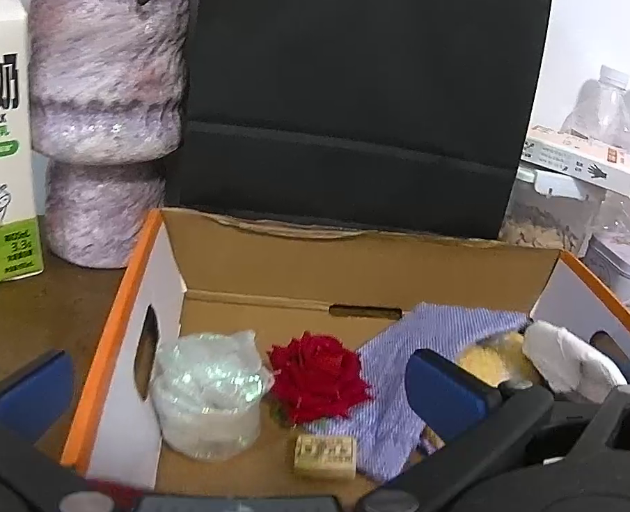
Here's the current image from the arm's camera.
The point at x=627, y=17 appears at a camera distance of 442 millimeters.
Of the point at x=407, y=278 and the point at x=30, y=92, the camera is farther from the point at x=407, y=278.
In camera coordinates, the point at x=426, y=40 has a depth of 332 millimeters.
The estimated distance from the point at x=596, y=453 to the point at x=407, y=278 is 318 millimeters.
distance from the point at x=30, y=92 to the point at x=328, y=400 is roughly 283 millimeters
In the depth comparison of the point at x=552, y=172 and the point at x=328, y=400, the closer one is the point at x=328, y=400.
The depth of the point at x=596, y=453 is 71 millimeters.
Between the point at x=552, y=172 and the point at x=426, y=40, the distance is 154 millimeters.
